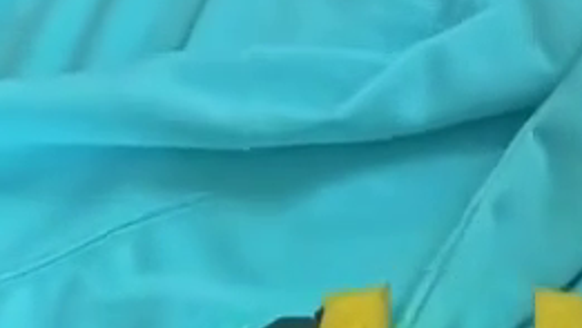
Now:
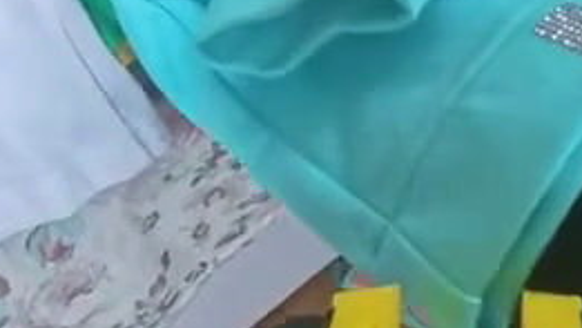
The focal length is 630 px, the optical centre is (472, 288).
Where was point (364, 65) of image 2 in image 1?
out of view
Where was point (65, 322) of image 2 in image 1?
out of view
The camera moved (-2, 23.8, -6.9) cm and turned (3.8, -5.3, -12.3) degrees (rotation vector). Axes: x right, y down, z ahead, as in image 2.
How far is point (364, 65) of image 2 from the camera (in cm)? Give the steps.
In image 1: out of view, so can't triangulate
Depth ≈ 22.9 cm
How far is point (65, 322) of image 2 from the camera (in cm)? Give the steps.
In image 1: out of view, so can't triangulate
Depth ≈ 44.9 cm
